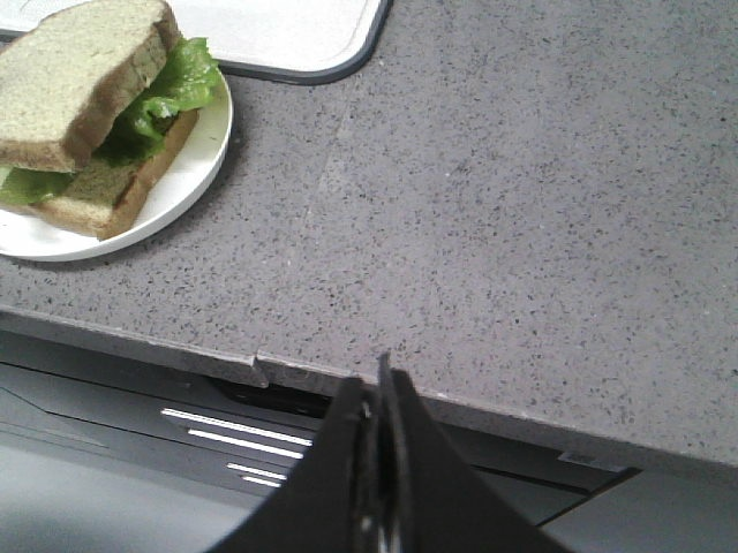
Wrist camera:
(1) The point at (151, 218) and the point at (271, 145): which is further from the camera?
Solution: the point at (271, 145)
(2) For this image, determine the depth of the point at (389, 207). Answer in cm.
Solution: 33.6 cm
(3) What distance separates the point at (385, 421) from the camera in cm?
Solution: 9.4 cm
